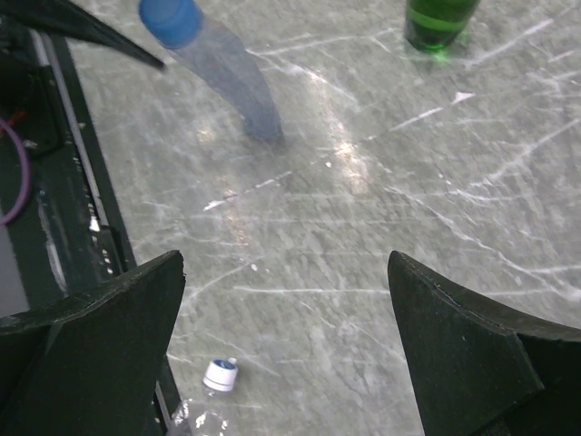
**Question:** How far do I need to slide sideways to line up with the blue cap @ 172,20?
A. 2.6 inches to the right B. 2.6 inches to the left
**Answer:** B

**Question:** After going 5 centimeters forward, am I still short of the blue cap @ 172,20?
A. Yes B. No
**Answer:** A

